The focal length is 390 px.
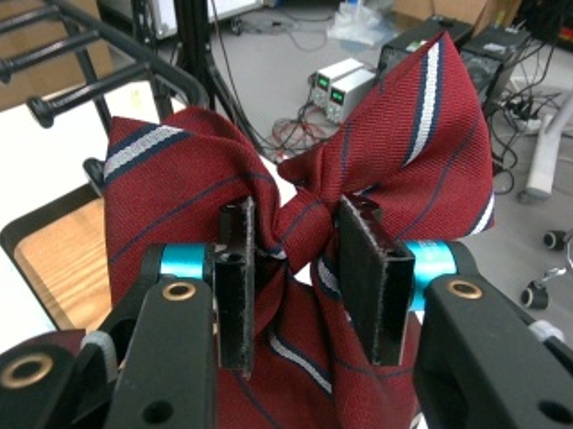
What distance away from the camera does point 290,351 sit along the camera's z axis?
105 millimetres

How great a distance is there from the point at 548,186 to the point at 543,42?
4.448ft

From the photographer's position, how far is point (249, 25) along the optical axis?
2287mm

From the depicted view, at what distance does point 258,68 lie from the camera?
1.928 m

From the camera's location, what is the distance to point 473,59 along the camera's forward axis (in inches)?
53.66

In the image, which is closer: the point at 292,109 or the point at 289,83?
the point at 292,109

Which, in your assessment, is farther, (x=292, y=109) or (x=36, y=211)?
(x=292, y=109)

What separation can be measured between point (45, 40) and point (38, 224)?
65.65 inches

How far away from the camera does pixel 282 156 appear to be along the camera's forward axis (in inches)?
58.11

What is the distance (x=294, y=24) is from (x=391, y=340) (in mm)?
2549

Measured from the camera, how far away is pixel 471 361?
0.054 meters

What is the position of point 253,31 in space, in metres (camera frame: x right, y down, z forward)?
(-0.195, -1.064, 2.238)

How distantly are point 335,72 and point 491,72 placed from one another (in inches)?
22.00

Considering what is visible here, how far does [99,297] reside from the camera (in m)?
0.278

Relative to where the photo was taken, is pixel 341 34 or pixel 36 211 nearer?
pixel 36 211

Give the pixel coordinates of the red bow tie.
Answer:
[172,188]

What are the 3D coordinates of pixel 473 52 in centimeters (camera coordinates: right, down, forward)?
(62.7, -54.7, 135.7)

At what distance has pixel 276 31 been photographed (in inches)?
88.64
